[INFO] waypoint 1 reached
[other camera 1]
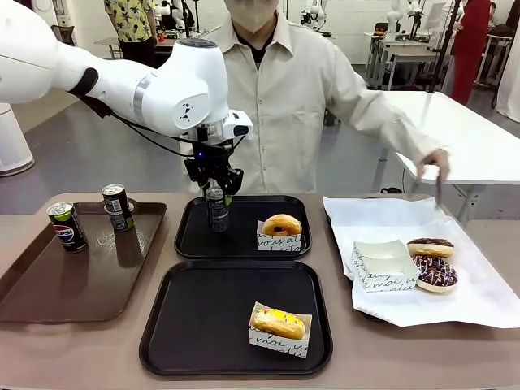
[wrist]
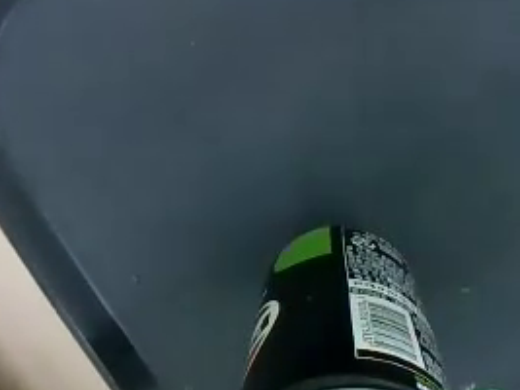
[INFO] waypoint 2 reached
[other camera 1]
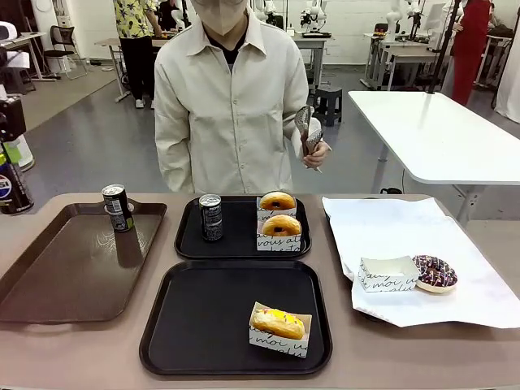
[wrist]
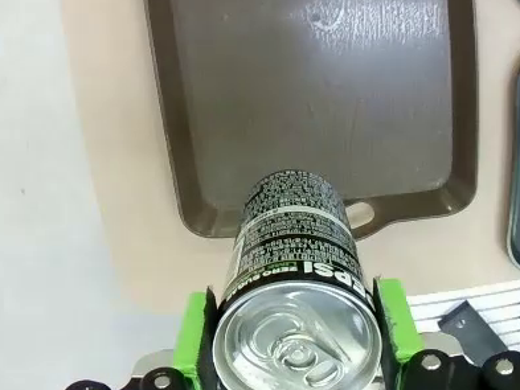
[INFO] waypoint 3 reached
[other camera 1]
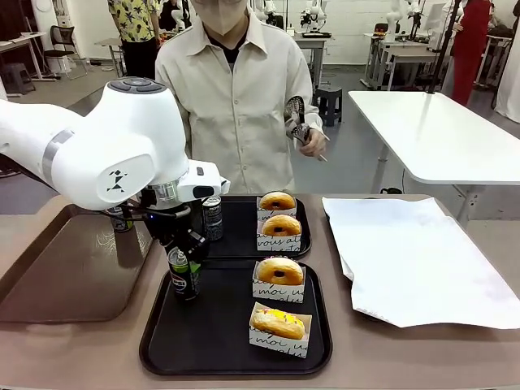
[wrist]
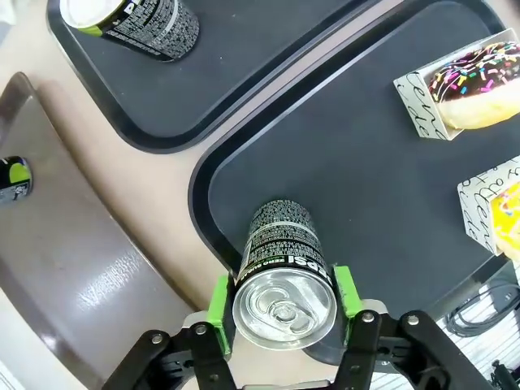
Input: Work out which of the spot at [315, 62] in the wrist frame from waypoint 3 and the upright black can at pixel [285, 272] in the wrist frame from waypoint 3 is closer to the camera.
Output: upright black can at pixel [285, 272] in the wrist frame from waypoint 3
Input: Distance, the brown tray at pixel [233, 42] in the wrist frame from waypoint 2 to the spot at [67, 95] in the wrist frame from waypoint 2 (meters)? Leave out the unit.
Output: 0.988
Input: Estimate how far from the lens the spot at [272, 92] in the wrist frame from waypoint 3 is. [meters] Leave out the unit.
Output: 0.222
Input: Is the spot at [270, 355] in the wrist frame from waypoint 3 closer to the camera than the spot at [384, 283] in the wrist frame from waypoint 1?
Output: Nope.
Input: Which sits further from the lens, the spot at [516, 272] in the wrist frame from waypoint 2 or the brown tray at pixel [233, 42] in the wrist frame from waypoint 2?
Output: spot at [516, 272] in the wrist frame from waypoint 2
